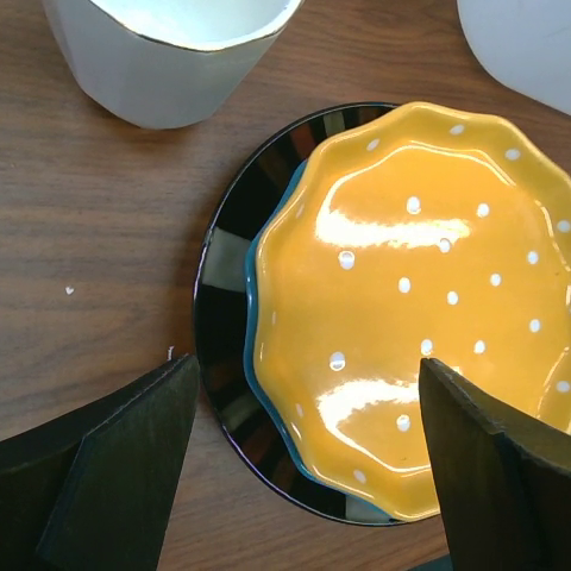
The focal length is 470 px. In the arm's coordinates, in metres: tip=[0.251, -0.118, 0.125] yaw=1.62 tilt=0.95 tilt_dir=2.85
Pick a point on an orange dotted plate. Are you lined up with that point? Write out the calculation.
Orange dotted plate: pixel (427, 237)
Going straight down, the gripper lands at: (265, 352)
Offset right in the picture: about 0.084 m
Offset up in the picture: about 0.053 m
Picture right, in the arm's axes = (cos(yaw), sin(yaw)) = (cos(1.62), sin(1.62)) = (-0.049, 0.999)
Picture up, in the arm's axes = (-sin(yaw), cos(yaw)) = (-0.999, -0.049)
Move = offset right * picture right + offset up * picture up = 0.084 * (-0.049, 0.999) + 0.053 * (-0.999, -0.049) = (-0.057, 0.081) m
New position = tip + move = (0.251, -0.118) + (-0.057, 0.081) = (0.194, -0.037) m
Distance to move = sqrt((-0.057)^2 + 0.081^2) = 0.099 m
Lined up (within 0.02 m)? 0.099 >= 0.02, so no
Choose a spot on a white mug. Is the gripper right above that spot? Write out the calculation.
White mug: pixel (161, 64)
Going straight down, the gripper lands at: (265, 352)
Offset right in the picture: about -0.044 m
Offset up in the picture: about 0.095 m
Picture right, in the arm's axes = (cos(yaw), sin(yaw)) = (cos(1.62), sin(1.62)) = (-0.049, 0.999)
Picture up, in the arm's axes = (-sin(yaw), cos(yaw)) = (-0.999, -0.049)
Move = offset right * picture right + offset up * picture up = -0.044 * (-0.049, 0.999) + 0.095 * (-0.999, -0.049) = (-0.093, -0.049) m
New position = tip + move = (0.251, -0.118) + (-0.093, -0.049) = (0.158, -0.167) m
Distance to move = sqrt((-0.093)^2 + (-0.049)^2) = 0.105 m
Lined up (within 0.02 m)? 0.105 >= 0.02, so no
